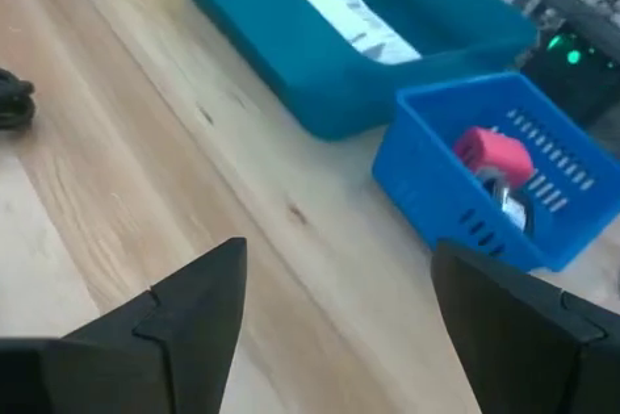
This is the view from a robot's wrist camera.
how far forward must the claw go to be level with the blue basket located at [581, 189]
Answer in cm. The blue basket located at [581, 189] is 17.8 centimetres ahead.
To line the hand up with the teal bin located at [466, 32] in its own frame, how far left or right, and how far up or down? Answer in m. The alignment correction needed for the teal bin located at [466, 32] in the tool frame is 0.149 metres right and 0.046 metres up.
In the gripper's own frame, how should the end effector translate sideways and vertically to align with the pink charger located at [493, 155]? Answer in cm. Aligning the claw with the pink charger located at [493, 155] in the end effector's frame takes 11.2 centimetres right and 2.5 centimetres down.
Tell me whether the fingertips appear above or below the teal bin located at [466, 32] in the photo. In the photo, the fingertips are below the teal bin located at [466, 32].
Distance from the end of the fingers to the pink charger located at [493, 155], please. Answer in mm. About 202 millimetres.
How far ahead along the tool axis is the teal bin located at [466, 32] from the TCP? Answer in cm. Approx. 34.2 centimetres.
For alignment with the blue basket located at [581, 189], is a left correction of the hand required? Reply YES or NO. NO.
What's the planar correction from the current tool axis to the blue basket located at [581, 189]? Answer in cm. The sideways and vertical offset from the gripper's axis to the blue basket located at [581, 189] is 18.3 centimetres right and 5.3 centimetres down.
